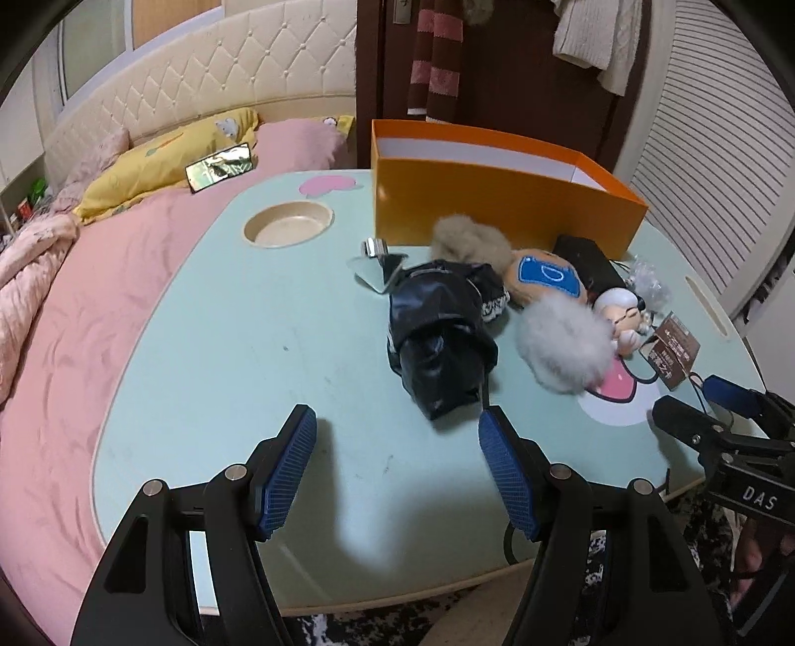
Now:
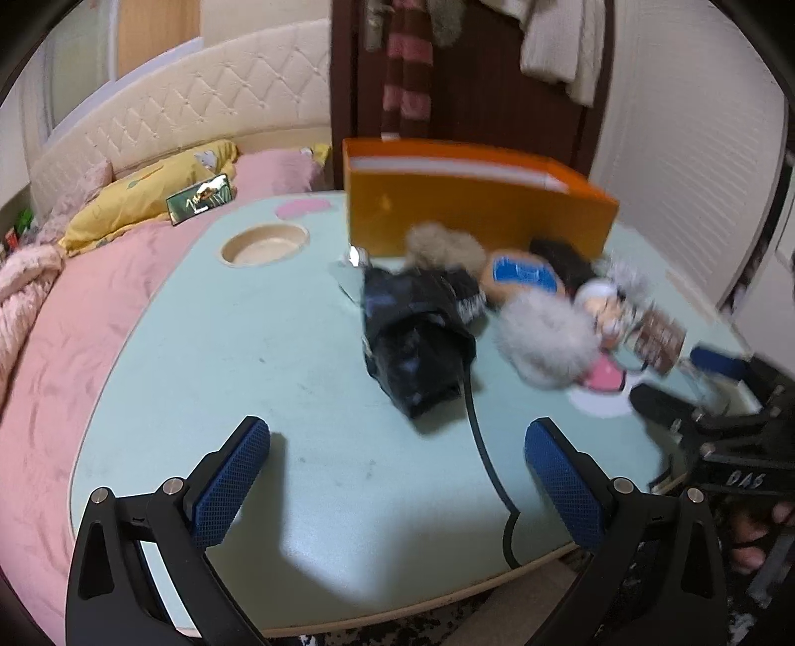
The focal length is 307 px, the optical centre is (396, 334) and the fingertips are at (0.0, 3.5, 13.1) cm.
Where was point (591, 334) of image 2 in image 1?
[608, 343]
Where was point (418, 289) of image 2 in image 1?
[446, 295]
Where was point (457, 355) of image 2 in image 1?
[479, 361]
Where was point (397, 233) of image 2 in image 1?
[424, 221]
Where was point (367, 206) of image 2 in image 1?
[394, 191]
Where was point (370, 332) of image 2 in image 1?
[396, 333]
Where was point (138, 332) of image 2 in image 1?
[160, 309]
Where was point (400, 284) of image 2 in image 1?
[428, 288]
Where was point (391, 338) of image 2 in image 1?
[417, 341]
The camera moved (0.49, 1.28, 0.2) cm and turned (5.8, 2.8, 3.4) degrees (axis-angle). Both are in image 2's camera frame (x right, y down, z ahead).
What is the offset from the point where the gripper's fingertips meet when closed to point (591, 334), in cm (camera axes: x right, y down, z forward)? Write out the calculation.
Match in image 1: (608, 343)
Lens distortion: large, but it mostly cancels out here
Corrected for the turn = (608, 343) rotated by (-5.8, -2.8, -3.4) degrees = (589, 362)
Parallax in y = 362 − 334 = 28 px
Pixels from centre = 362 − 334 = 28 px
Depth = (focal length × move down − pixels from centre × move ahead) / parallax = (307 × 1.28 − 28 × 0.2) / 28 = (392.96 − 5.6) / 28 = 387.36 / 28 = 13.8 cm
Right of the camera ≈ 10.3 cm
Down from the camera ≈ 0.0 cm
From the fingertips = (right, down, depth) − fingertips = (10.3, 0.0, 13.8) − (0.0, 3.5, 13.1) = (10.3, -3.5, 0.7) cm
Between the fingers? no
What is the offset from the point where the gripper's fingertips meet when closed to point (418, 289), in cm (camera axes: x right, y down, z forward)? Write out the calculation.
Match in image 1: (446, 295)
Lens distortion: small
Corrected for the turn = (446, 295) rotated by (-5.8, -2.8, -3.4) degrees = (429, 324)
Parallax in y = 324 − 289 = 35 px
Pixels from centre = 324 − 334 = -10 px
Depth = (focal length × move down − pixels from centre × move ahead) / parallax = (307 × 1.28 − (-10) × 0.2) / 35 = (392.96 − (-2)) / 35 = 394.96 / 35 = 11.3 cm
Right of the camera = (x − centre x) × depth / focal length = (418 − 396) × 11.3 / 307 = 0.8 cm
Down from the camera = (y − centre y) × depth / focal length = (289 − 334) × 11.3 / 307 = -1.7 cm
From the fingertips = (right, down, depth) − fingertips = (0.8, -1.7, 11.3) − (0.0, 3.5, 13.1) = (0.8, -5.2, -1.8) cm
Between the fingers? no
